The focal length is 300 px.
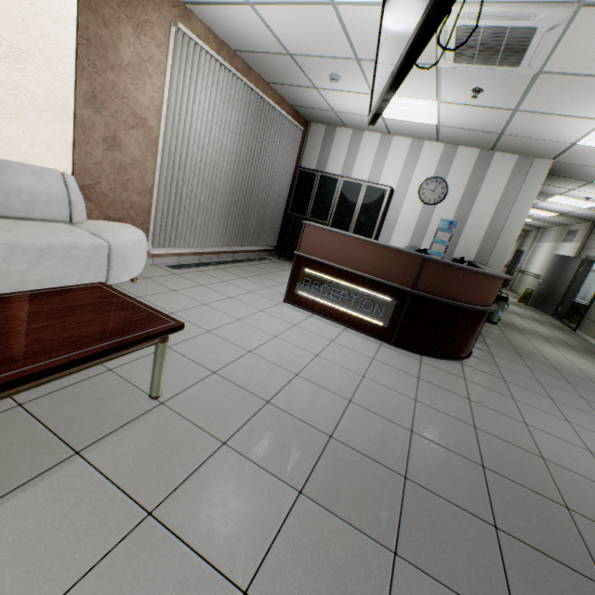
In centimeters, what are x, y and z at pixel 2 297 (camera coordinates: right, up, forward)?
(-157, 0, 158)

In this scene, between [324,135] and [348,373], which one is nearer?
[348,373]

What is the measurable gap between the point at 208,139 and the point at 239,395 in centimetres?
407

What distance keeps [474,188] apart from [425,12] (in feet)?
19.9

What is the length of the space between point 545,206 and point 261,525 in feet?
39.8

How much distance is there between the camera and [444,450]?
7.07ft

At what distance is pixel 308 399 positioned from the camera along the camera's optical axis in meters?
2.32

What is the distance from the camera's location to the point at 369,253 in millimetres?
3754

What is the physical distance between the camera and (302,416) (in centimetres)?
212

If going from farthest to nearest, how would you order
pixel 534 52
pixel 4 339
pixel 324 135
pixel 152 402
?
pixel 324 135 > pixel 534 52 > pixel 152 402 > pixel 4 339

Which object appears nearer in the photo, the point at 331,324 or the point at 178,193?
the point at 331,324

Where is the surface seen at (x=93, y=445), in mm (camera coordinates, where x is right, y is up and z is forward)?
(-1030, -749, 1502)

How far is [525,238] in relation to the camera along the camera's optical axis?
1675 cm

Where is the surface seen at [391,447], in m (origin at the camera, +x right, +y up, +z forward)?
(0.65, -1.03, 2.04)

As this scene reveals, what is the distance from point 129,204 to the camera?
390 centimetres

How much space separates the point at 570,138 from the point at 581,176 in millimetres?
2100

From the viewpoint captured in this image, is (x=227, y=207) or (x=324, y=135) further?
(x=324, y=135)

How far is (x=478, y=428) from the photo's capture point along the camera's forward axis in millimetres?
2543

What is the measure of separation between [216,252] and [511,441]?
5.16 m

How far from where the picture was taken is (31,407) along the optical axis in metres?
1.62

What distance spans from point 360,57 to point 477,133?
2700 millimetres

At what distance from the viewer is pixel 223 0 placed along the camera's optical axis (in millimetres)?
3324

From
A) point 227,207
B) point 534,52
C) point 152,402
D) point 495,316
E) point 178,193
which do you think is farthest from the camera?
point 495,316
